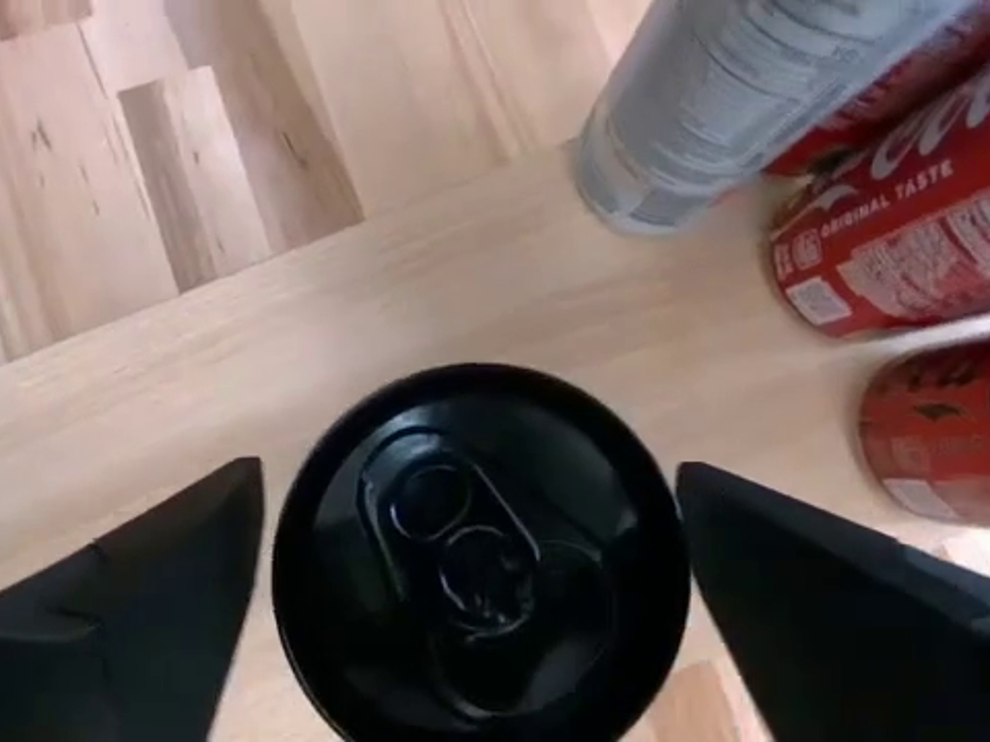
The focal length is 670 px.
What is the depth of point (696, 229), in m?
0.257
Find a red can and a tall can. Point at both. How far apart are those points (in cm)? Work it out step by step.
Red can: at (920, 240), depth: about 18.2 cm
Tall can: at (968, 405), depth: about 19.6 cm
Gap in the image plane: about 5.2 cm
Depth gap = 19.6 - 18.2 = 1.4 cm
Total distance = sqrt(gap in the image plane^2 + depth gap^2) = sqrt(5.2^2 + 1.4^2) = 5.4 cm
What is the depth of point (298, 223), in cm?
29.8
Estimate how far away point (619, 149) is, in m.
0.215
